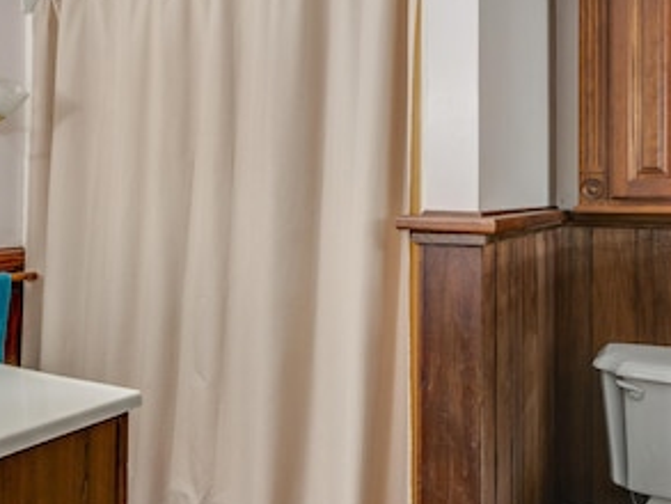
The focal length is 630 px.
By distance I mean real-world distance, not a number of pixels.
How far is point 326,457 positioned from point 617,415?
2.60ft

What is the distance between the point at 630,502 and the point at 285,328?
1.16 meters

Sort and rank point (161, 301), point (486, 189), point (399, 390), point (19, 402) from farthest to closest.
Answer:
1. point (161, 301)
2. point (399, 390)
3. point (486, 189)
4. point (19, 402)

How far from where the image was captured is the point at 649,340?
74.0 inches

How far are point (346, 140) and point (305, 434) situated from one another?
0.78 m

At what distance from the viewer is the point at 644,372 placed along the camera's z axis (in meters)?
1.67

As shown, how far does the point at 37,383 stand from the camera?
1067 millimetres

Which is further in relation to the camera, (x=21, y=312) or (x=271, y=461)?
(x=21, y=312)

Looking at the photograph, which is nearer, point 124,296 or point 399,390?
point 399,390

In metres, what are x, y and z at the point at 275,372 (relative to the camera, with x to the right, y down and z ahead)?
(-0.15, 0.31, 1.71)

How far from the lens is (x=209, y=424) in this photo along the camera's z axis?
1855mm

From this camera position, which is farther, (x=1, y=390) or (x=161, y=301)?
(x=161, y=301)

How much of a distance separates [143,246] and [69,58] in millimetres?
691

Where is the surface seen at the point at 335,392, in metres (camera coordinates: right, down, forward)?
(0.00, 0.35, 1.65)

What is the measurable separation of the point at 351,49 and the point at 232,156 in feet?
1.55

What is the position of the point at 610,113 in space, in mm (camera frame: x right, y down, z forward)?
(821, -417, 1829)

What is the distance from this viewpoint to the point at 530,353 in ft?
5.49

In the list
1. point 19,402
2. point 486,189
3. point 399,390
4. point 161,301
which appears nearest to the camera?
point 19,402

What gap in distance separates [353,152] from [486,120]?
38cm

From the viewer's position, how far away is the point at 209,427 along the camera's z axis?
73.0 inches

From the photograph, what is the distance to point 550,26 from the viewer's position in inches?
74.2

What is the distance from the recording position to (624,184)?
1.83 m

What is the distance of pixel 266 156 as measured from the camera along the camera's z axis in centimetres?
168
